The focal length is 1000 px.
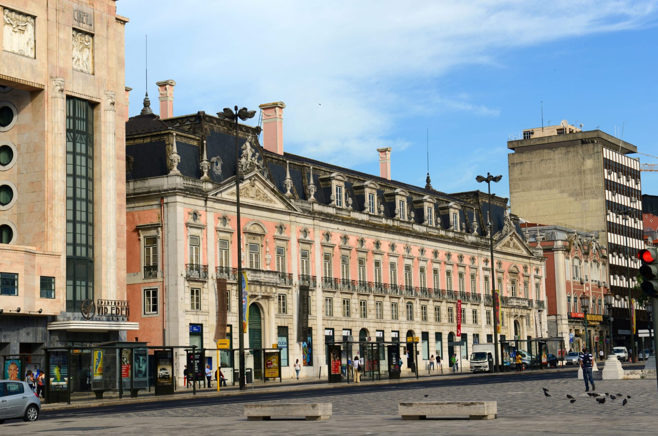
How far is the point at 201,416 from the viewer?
30.0m

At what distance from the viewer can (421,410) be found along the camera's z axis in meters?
25.5

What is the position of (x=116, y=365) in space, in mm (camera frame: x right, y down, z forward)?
(-9369, 6516, 44094)

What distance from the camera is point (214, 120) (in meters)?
68.2

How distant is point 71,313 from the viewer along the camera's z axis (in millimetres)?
54156

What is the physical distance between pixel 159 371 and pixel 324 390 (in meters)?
8.43

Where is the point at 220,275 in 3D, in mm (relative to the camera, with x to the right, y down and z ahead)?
(-7092, 3776, 65438)

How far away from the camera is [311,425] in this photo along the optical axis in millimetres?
24562

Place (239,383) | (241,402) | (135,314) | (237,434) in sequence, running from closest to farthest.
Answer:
(237,434) < (241,402) < (239,383) < (135,314)

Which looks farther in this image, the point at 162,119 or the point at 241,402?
the point at 162,119

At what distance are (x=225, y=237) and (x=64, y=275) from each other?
48.7ft

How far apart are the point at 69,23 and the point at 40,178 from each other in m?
9.17

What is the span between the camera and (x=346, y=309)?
78.4 m

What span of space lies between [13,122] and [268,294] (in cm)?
2184

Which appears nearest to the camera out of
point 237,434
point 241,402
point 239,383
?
point 237,434

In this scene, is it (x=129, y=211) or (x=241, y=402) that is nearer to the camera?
(x=241, y=402)

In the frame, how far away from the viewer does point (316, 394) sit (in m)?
44.3

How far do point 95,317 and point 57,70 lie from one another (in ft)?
45.0

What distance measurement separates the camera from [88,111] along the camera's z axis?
5703 centimetres

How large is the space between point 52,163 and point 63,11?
28.8 ft

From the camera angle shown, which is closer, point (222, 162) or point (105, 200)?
point (105, 200)

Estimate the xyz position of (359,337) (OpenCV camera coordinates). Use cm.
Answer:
(241, 945, 7944)

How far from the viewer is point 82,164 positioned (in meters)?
56.2
